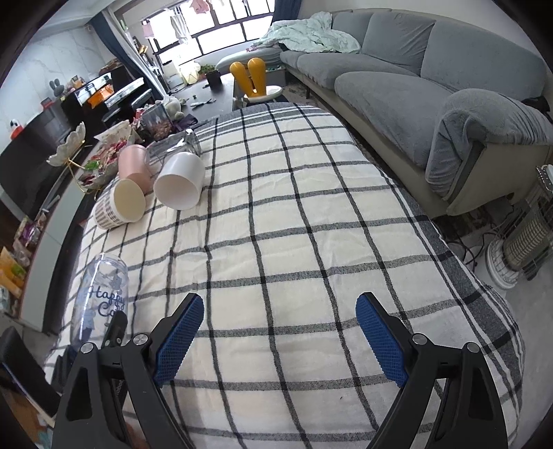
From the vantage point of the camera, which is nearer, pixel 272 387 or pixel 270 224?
pixel 272 387

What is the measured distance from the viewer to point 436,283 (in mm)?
159

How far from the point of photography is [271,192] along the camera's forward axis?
268 millimetres

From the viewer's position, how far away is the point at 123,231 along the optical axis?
0.294 m

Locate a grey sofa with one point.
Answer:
(415, 69)

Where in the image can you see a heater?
(522, 242)

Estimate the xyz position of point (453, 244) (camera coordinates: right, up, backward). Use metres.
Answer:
(0.659, -0.028, -0.611)

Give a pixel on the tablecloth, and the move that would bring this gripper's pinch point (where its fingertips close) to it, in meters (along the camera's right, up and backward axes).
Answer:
(311, 225), offset (0.033, 0.050, -0.101)

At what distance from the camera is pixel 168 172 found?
23.4 cm

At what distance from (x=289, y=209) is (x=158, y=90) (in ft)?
11.111

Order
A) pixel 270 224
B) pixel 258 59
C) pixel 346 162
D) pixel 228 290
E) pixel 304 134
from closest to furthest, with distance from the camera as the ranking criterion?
pixel 228 290 < pixel 270 224 < pixel 346 162 < pixel 304 134 < pixel 258 59

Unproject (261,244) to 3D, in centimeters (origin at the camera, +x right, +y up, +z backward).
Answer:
(-2.0, -0.7, -23.0)

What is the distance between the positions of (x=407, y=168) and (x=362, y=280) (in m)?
0.595

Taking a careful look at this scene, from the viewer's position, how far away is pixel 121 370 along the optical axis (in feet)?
0.168

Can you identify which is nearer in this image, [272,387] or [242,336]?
[272,387]

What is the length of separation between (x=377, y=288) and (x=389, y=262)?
0.030 m

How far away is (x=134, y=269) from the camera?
9.67 inches

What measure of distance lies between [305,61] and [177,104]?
3.049ft

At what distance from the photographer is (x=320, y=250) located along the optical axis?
21.2 cm

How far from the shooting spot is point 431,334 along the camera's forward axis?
0.449 ft
